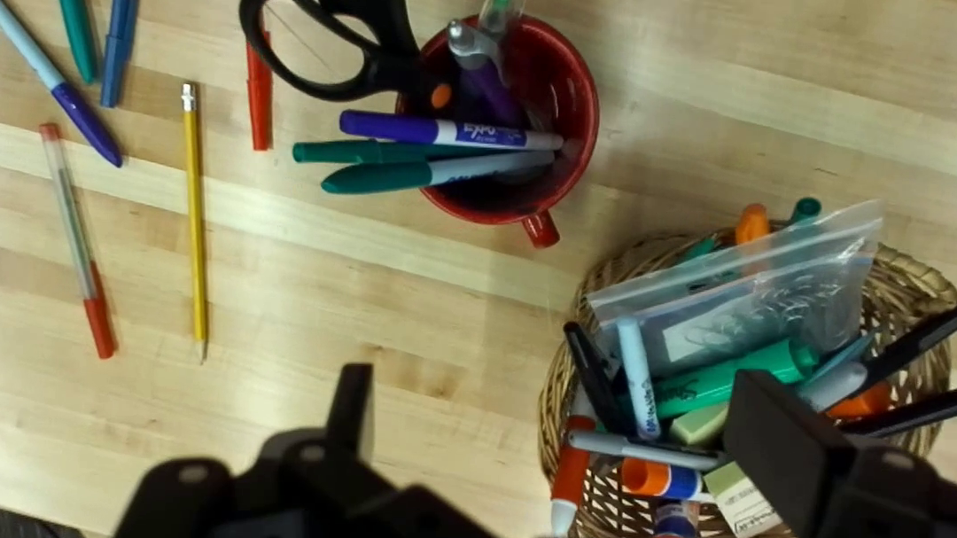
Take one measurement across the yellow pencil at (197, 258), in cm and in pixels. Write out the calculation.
Real span ≈ 17.3 cm
Edges: (189, 81), (203, 359)
Span in pixels = √((203 - 189)² + (359 - 81)²) = 278 px
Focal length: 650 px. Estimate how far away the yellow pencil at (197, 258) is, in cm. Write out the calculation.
Depth = focal length · real span / span in pixels = 650 · 17.3 / 278 = 40.4 cm
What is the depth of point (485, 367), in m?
0.416
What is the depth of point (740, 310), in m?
0.269
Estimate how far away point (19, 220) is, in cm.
41.0
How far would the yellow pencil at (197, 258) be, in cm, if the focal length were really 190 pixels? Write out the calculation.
Depth = focal length · real span / span in pixels = 190 · 17.3 / 278 = 11.8 cm
